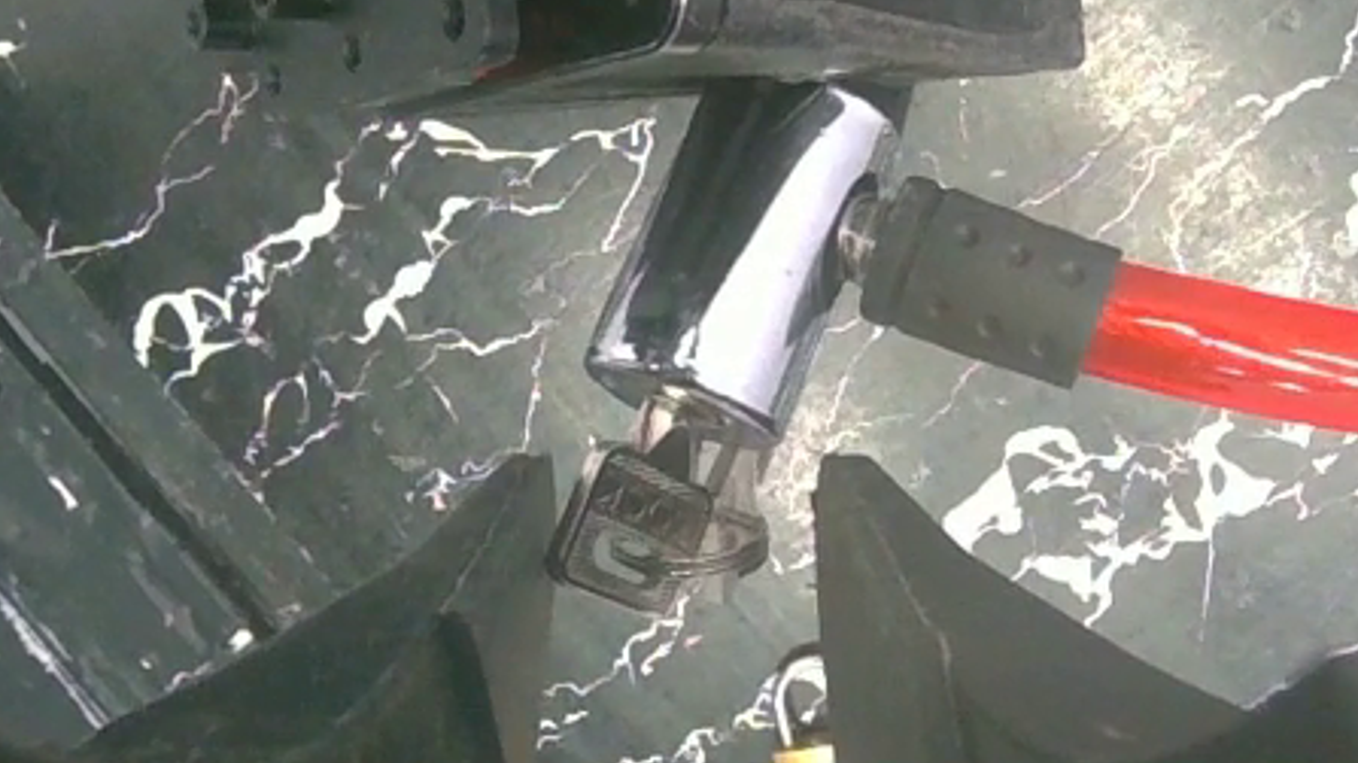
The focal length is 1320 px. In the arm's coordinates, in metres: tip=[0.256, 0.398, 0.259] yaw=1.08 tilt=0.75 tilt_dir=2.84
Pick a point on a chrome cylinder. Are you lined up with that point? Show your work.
Chrome cylinder: at (733, 281)
Spot straight below the gripper: (634, 467)
Error right in the image ≈ 0.012 m
Error up in the image ≈ 0.022 m
Image right, in the arm's axes = (cos(yaw), sin(yaw)) = (cos(1.08), sin(1.08)) = (0.471, 0.882)
Image up, in the arm's axes = (-sin(yaw), cos(yaw)) = (-0.882, 0.471)
Move = error right · image right + error up · image up = 0.012 · (0.471, 0.882) + 0.022 · (-0.882, 0.471) = (-0.014, 0.021) m
Target = tip + move = (0.256, 0.398) + (-0.014, 0.021) = (0.242, 0.419) m
Distance to move = √((-0.014)² + 0.021²) = 0.025 m
Lined up (within 0.02 m)? 0.025 ≥ 0.02, so no
